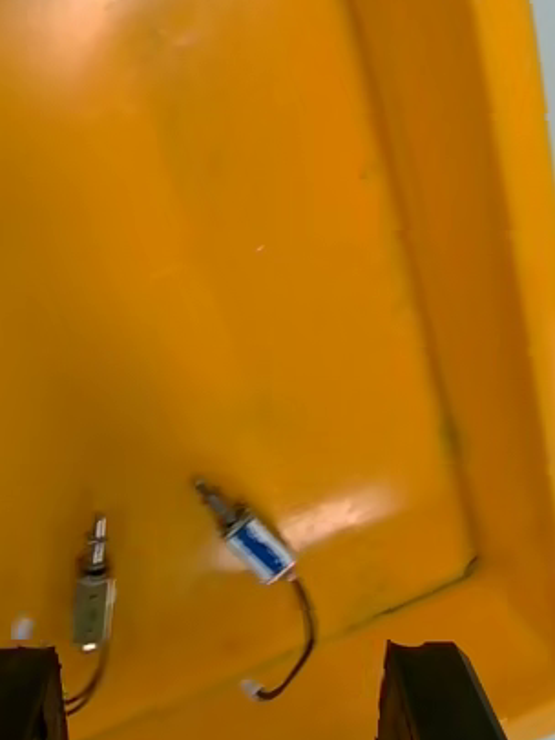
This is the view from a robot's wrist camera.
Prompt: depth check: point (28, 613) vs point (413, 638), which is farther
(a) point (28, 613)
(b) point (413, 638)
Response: (b)

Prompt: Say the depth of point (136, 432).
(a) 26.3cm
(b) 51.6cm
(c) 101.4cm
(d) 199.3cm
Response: (a)

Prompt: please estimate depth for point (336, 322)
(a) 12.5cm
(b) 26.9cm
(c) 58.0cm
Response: (b)

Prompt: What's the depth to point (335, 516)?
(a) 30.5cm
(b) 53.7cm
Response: (a)

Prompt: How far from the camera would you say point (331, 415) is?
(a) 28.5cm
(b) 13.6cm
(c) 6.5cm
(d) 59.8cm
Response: (a)

